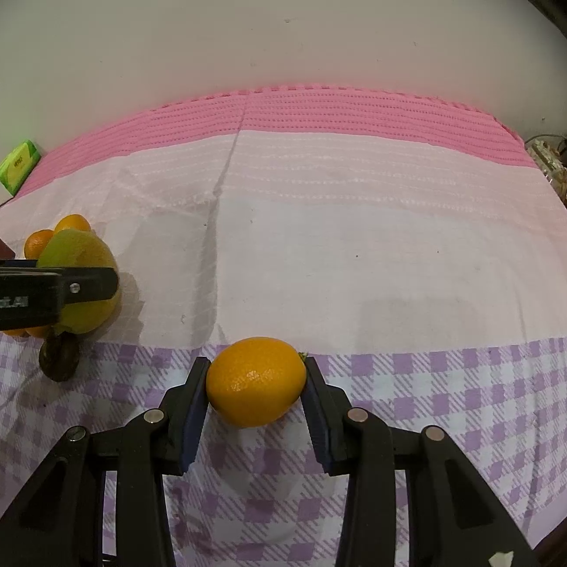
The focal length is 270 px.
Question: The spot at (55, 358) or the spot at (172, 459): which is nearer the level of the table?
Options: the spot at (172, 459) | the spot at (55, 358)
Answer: the spot at (55, 358)

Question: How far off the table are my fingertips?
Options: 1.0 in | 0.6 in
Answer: 0.6 in

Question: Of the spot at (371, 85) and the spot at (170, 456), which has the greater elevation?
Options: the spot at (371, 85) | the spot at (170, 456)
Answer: the spot at (170, 456)

